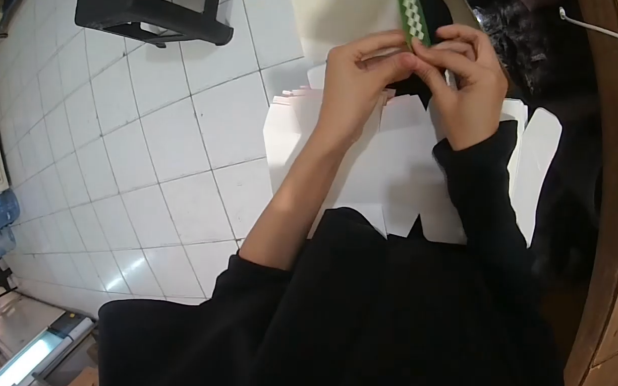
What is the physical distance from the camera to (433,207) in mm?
343

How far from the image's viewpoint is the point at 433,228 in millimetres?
352

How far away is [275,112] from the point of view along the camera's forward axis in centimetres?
34.4

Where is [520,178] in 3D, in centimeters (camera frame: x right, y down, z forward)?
(22.4, -1.4, 27.2)

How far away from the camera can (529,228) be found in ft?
0.934

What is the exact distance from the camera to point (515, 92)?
19.51 inches

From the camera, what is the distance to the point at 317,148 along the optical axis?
264mm

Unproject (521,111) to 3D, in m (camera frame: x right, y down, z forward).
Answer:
(0.205, -0.077, 0.239)

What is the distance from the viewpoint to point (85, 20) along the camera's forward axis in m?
0.579

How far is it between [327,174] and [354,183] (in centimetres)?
8.9

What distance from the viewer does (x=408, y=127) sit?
0.311 metres

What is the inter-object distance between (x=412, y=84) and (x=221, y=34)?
88.5 centimetres

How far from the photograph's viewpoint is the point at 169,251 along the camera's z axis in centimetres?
135.2

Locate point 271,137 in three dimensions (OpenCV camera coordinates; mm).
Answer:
(-44, -65, 355)

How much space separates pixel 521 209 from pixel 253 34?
0.975m

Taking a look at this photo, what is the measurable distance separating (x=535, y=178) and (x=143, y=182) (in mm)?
1424

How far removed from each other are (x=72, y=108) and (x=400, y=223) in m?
1.718
